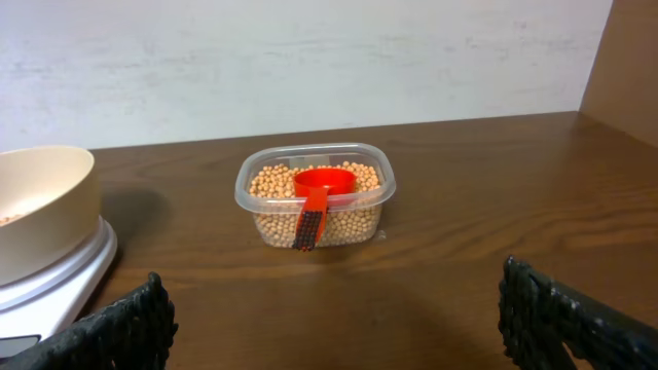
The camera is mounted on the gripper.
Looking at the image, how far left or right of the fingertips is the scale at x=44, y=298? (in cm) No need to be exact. Left: 24 centimeters.
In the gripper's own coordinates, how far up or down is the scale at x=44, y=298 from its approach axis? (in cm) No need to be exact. Down: 14 centimeters.
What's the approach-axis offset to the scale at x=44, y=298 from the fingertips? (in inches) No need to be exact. Roughly 6 inches.
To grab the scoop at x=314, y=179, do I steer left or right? Left.
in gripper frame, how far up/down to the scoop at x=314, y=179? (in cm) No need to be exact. Down: 7 centimeters.
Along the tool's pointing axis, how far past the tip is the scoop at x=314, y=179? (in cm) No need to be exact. Roughly 26 centimeters.
